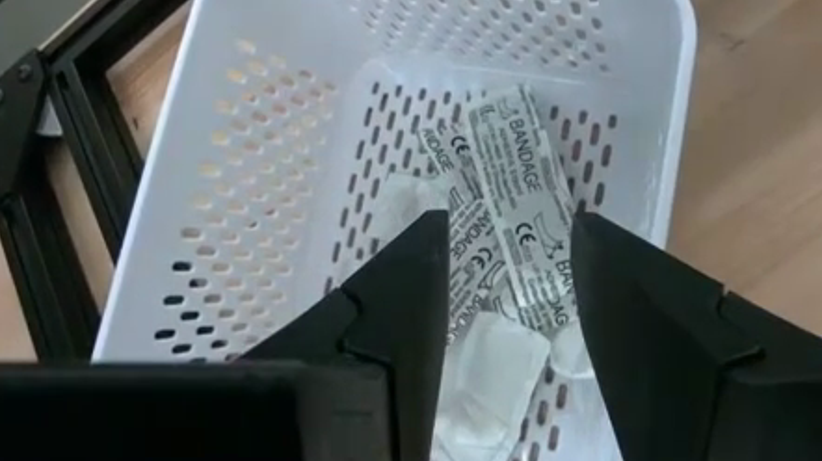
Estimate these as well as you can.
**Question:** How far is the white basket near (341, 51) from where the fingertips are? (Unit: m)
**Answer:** The gap is 0.155 m.

